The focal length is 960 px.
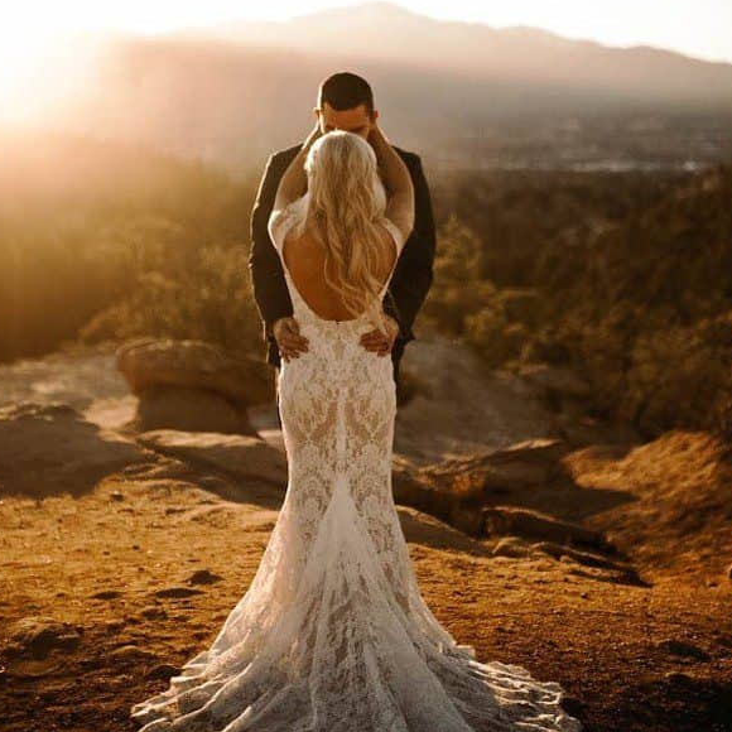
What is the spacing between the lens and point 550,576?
679cm

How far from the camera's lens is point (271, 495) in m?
9.12

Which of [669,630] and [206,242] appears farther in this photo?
[206,242]

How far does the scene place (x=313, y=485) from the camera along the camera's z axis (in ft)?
12.7

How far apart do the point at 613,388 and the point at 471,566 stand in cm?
1513

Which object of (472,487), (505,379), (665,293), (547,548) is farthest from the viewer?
(665,293)

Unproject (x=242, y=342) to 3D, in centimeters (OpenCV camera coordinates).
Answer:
(-263, -50, 2036)

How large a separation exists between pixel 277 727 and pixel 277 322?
1558 mm

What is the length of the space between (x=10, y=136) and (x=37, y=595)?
70771 mm

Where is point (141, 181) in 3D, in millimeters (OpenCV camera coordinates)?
(-14423, -11904, 60844)

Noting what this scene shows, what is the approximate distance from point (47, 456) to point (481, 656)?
5.98m

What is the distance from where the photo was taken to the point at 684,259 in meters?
41.0

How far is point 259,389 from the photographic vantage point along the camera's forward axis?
41.3 feet

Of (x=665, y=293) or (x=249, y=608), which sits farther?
(x=665, y=293)

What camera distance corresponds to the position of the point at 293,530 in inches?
155

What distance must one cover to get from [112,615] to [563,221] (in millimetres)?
72081

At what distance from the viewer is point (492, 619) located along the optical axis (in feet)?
17.4

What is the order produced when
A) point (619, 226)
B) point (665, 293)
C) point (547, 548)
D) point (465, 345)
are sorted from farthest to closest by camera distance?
point (619, 226) > point (665, 293) > point (465, 345) > point (547, 548)

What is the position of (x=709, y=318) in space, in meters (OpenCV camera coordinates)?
(9.64, -1.33, 27.09)

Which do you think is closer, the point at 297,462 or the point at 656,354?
the point at 297,462

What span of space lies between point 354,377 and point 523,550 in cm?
455

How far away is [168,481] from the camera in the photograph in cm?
897

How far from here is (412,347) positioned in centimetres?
2564
